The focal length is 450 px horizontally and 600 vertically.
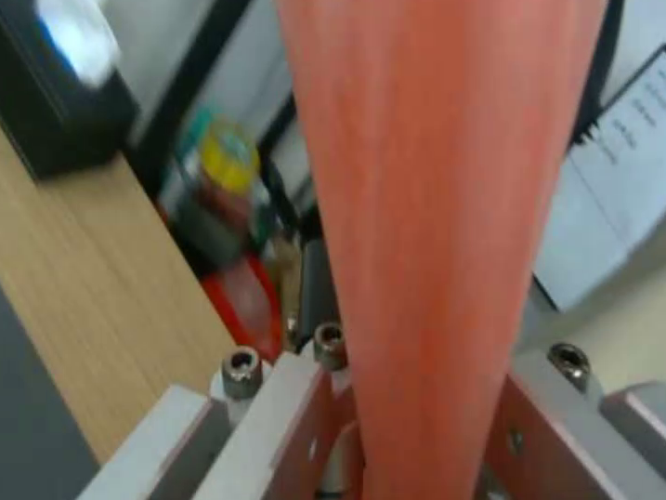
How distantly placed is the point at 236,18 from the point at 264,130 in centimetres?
52.0

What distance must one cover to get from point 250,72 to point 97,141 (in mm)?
473

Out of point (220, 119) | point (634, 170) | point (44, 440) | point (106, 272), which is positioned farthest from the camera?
point (634, 170)

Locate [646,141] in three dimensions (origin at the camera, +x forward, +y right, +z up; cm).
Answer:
(186.4, 131.0, 33.9)

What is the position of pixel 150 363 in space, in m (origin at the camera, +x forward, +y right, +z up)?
(0.576, -0.233, -0.108)

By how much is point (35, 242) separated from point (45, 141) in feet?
0.301

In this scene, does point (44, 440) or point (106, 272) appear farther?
point (106, 272)

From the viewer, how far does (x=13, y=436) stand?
1.433 feet

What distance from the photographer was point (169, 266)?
67.0 centimetres

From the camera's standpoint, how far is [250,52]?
0.946m

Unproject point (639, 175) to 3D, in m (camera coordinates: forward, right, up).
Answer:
(1.902, 1.302, 0.239)

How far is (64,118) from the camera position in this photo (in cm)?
53.3

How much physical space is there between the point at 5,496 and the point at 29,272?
0.191 meters

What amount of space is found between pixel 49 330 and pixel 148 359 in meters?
0.115

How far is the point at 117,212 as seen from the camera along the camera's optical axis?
64.6cm

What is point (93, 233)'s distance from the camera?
60.4 cm

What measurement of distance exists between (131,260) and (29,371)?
0.595ft

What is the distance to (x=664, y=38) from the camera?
1926mm

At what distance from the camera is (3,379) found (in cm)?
45.1

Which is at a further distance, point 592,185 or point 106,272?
point 592,185

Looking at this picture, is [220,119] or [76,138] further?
[220,119]

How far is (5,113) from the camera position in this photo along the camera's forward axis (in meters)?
0.545

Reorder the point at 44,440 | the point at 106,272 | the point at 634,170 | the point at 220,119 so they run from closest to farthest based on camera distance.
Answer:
the point at 44,440 → the point at 106,272 → the point at 220,119 → the point at 634,170
